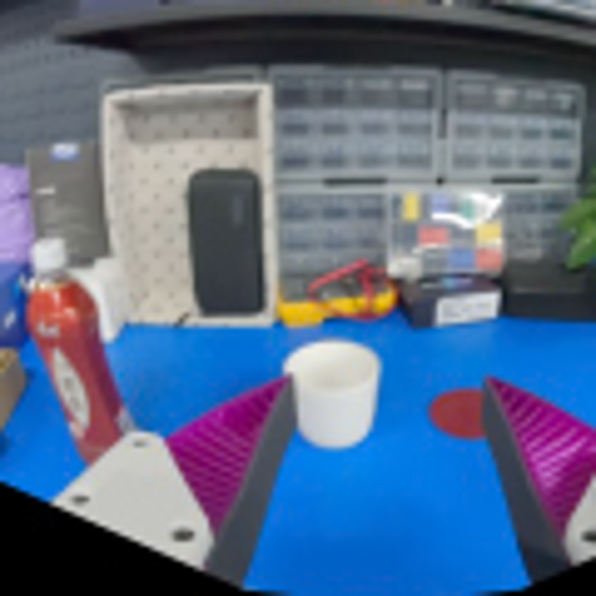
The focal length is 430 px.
[request] Which is closest to the camera between the surface at [568, 76] and the red bottle @ [72, 365]?
(A) the red bottle @ [72, 365] (B) the surface at [568, 76]
[reply] (A)
[request] Distance from the blue table @ [374, 514] to the surface at [32, 310]?
(A) 61.9cm (B) 32.6cm
[reply] (B)
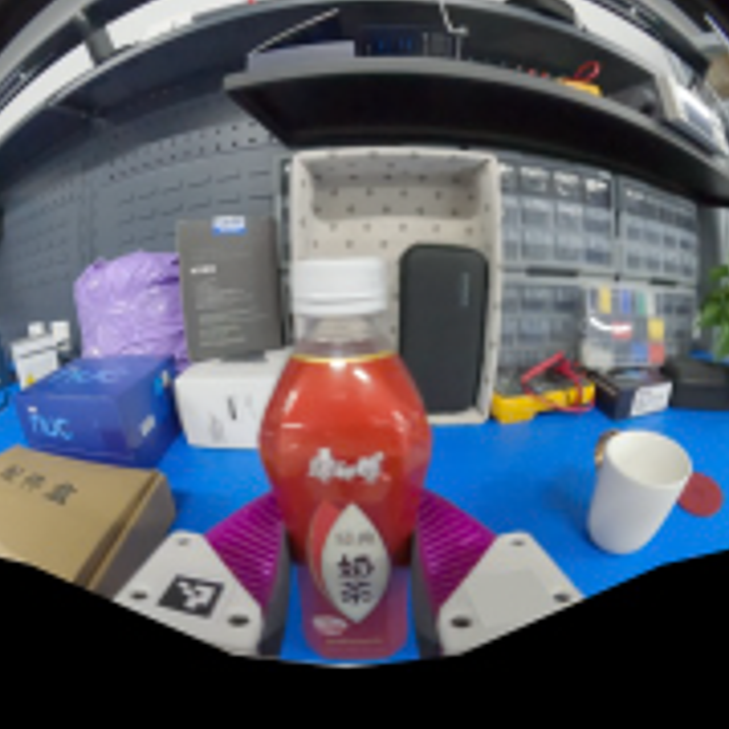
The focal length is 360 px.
[request] Which is closest to the camera between the surface at [103, 103] and the white box @ [226, 397]?
(A) the surface at [103, 103] (B) the white box @ [226, 397]
[reply] (B)
[request] Distance from the white cap @ [344, 283] to the blue table @ [543, 462]?
(A) 36.8cm (B) 61.8cm
[reply] (A)
